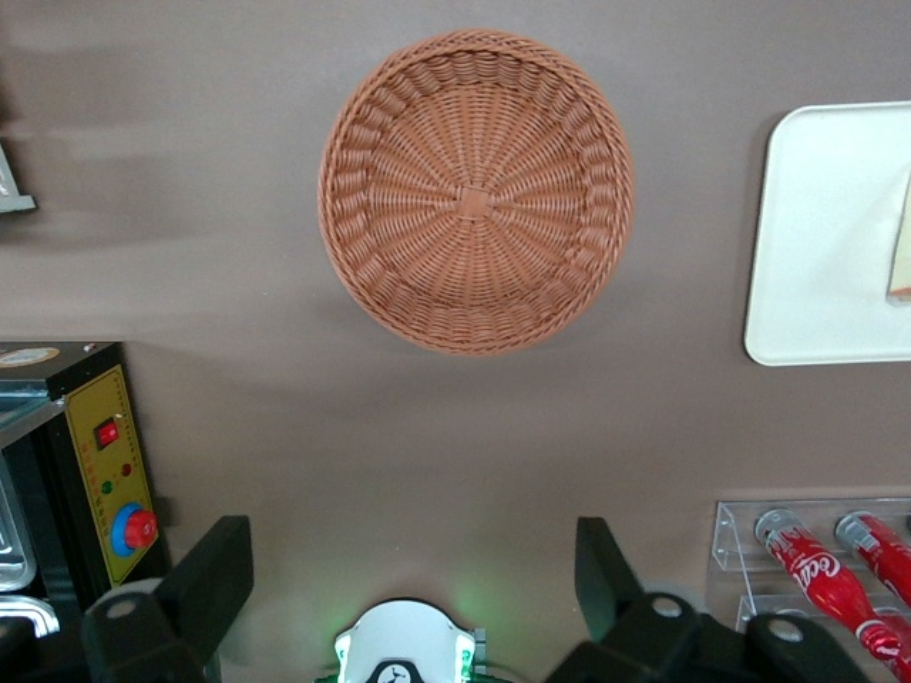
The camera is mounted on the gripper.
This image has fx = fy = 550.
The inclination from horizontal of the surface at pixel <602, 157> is 52°.
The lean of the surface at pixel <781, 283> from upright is 90°.
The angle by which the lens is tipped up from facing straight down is 18°.
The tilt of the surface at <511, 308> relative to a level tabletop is 35°.
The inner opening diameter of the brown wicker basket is 0.28 meters.
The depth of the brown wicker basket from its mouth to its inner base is 0.04 meters.
